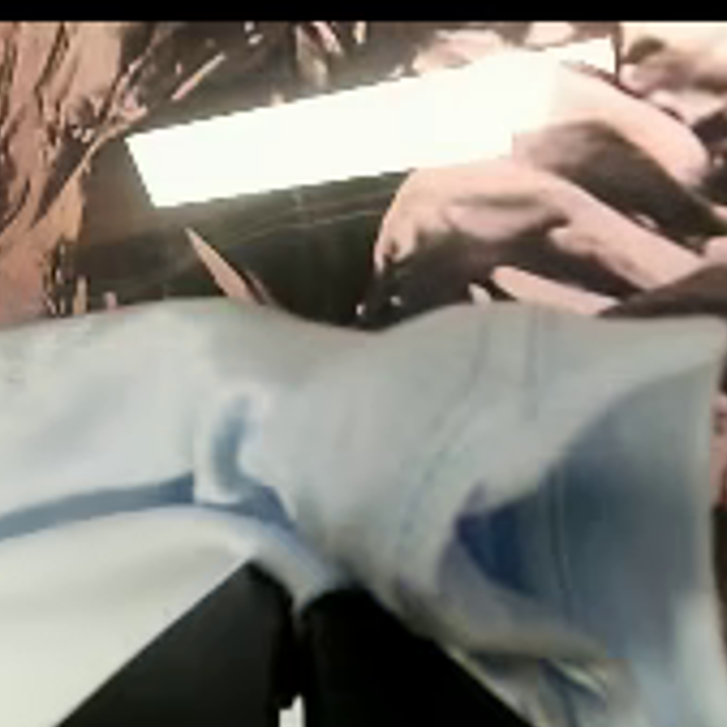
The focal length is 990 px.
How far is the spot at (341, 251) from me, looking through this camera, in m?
0.178 meters
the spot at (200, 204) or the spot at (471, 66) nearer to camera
The spot at (471, 66)
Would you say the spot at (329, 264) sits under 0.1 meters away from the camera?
No
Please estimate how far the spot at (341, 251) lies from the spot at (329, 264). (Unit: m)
0.004 meters
